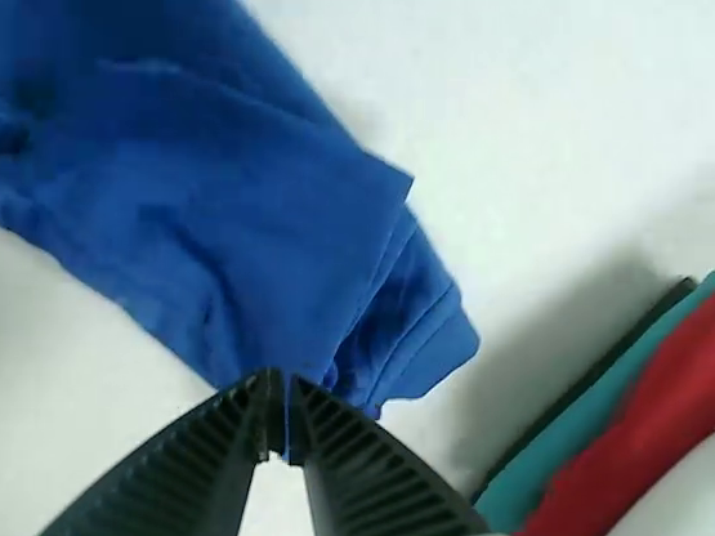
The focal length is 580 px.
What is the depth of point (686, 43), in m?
0.224
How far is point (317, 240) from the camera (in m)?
0.199
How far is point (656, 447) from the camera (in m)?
0.185
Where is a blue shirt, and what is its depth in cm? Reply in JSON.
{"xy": [175, 191], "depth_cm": 19.6}
